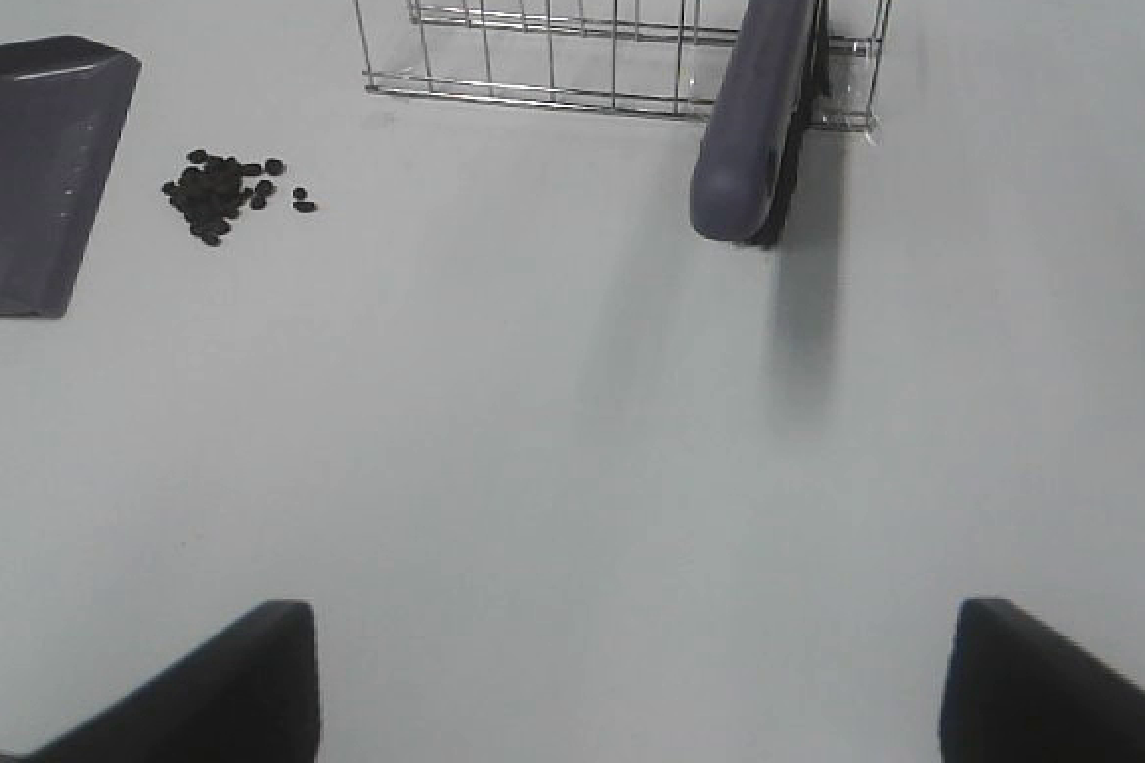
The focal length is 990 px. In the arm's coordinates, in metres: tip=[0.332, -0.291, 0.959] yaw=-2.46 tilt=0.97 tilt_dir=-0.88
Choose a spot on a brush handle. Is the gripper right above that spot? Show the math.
Brush handle: pixel (760, 111)
Spot straight below the gripper: below the picture
Offset right in the picture ~ 0.049 m
Offset up in the picture ~ 0.249 m
Picture right, in the arm's axes = (cos(yaw), sin(yaw)) = (cos(-2.46), sin(-2.46)) = (-0.777, -0.630)
Picture up, in the arm's axes = (-sin(yaw), cos(yaw)) = (0.630, -0.777)
Move = offset right * picture right + offset up * picture up = 0.049 * (-0.777, -0.630) + 0.249 * (0.630, -0.777) = (0.119, -0.224) m
New position = tip + move = (0.332, -0.291) + (0.119, -0.224) = (0.451, -0.515) m
Length of the move = sqrt(0.119**2 + (-0.224)**2) = 0.254 m
Lined up (within 0.02 m)? 0.254 >= 0.02, so no
